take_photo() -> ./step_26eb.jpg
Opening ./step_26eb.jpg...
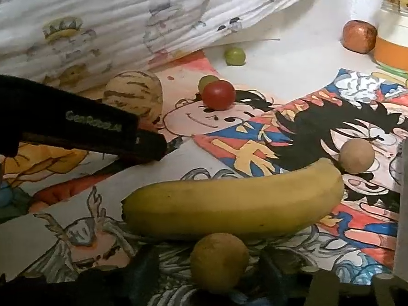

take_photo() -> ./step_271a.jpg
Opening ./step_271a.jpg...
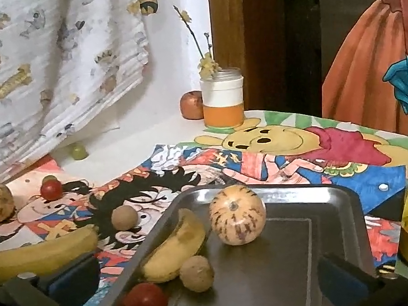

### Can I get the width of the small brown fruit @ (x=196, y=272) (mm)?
Probably around 26 mm.

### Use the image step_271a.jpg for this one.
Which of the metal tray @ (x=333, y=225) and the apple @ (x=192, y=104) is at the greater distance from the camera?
That's the apple.

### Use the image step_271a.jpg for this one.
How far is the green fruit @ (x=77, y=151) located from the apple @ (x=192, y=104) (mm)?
Straight line: 259 mm.

